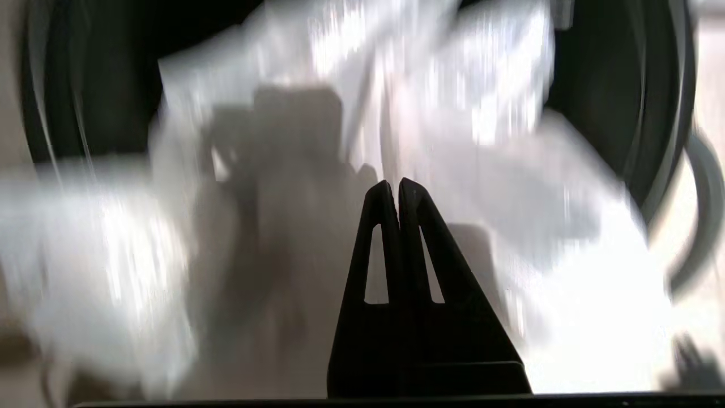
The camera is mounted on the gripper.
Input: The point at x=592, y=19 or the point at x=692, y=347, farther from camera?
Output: point at x=692, y=347
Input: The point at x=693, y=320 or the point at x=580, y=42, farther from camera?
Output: point at x=693, y=320
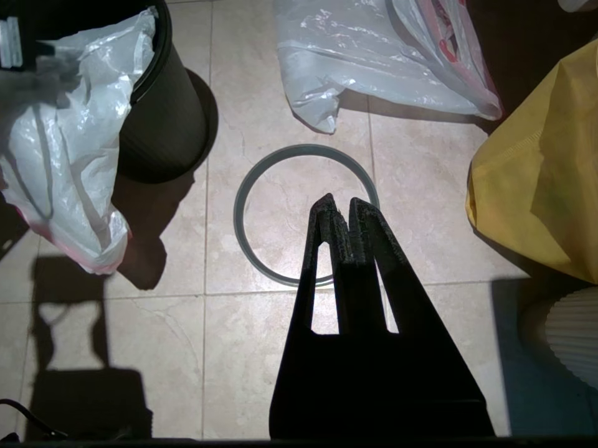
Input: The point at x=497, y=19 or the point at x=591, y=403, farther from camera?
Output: point at x=497, y=19
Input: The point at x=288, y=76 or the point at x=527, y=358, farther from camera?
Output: point at x=288, y=76
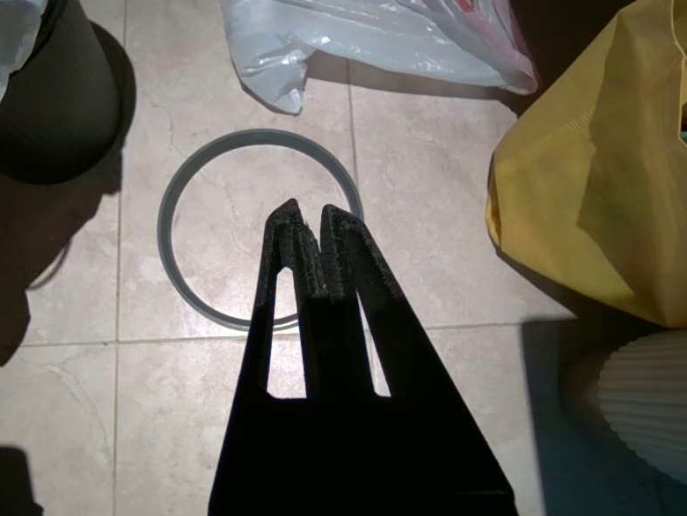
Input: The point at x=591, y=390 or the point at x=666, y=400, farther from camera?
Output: point at x=591, y=390
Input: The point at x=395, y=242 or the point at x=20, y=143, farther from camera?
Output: point at x=395, y=242
